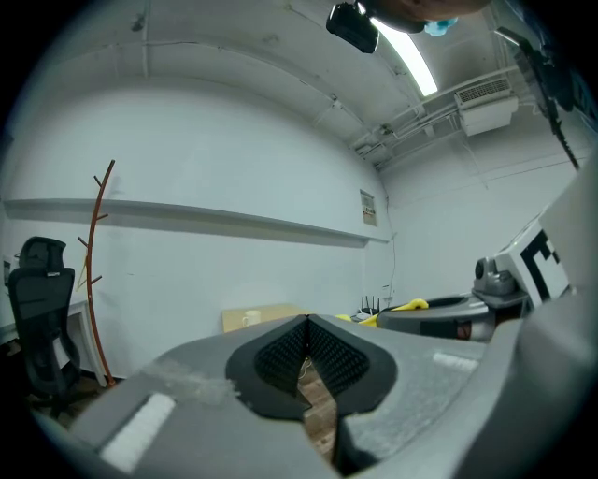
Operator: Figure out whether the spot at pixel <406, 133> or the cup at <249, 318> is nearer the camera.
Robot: Going with the cup at <249, 318>.
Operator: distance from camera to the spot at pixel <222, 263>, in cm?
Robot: I'd estimate 100.9 cm.
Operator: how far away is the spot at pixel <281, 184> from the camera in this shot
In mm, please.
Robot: Roughly 1212 mm.
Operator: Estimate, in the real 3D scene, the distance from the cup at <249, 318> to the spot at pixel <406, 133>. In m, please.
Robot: I'd say 3.009 m.
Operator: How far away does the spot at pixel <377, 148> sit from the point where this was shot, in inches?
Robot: Maybe 76.4 in.
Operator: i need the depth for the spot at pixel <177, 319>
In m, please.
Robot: It's roughly 0.753 m from the lens.
